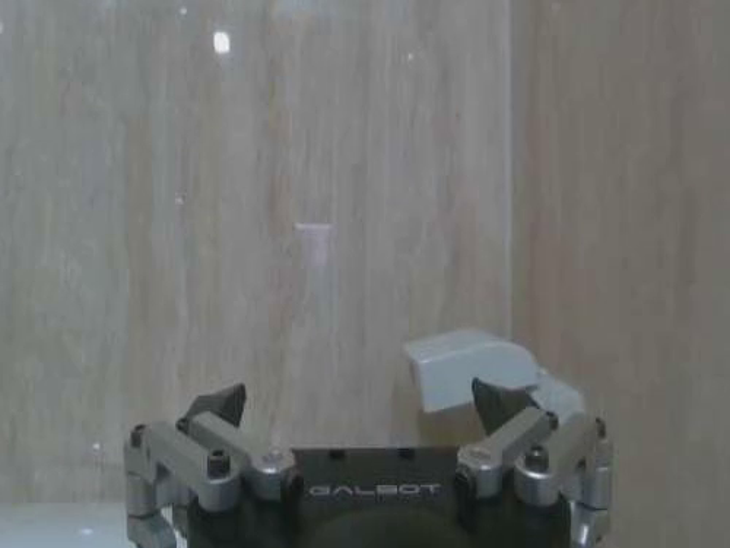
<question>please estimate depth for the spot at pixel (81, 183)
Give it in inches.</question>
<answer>19.9</answer>
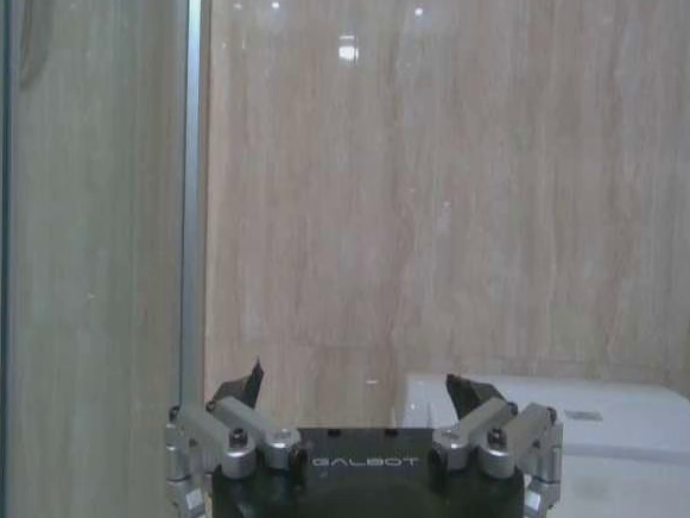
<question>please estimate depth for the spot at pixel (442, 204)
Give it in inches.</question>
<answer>27.7</answer>
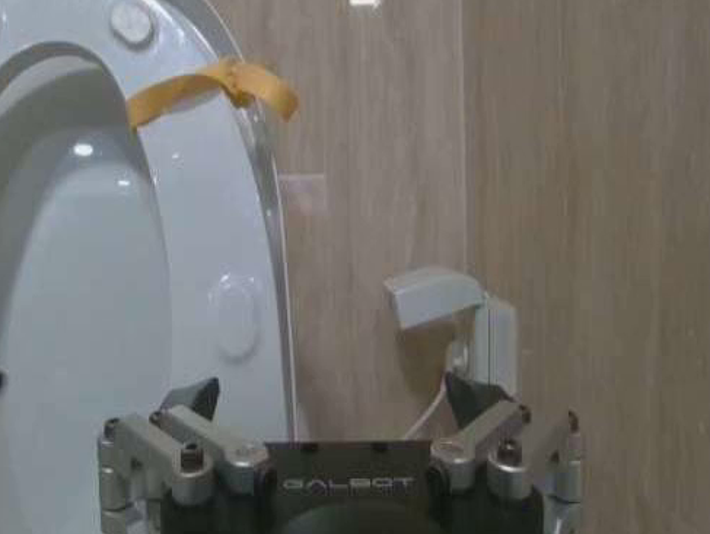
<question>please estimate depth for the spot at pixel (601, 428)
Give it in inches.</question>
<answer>17.2</answer>
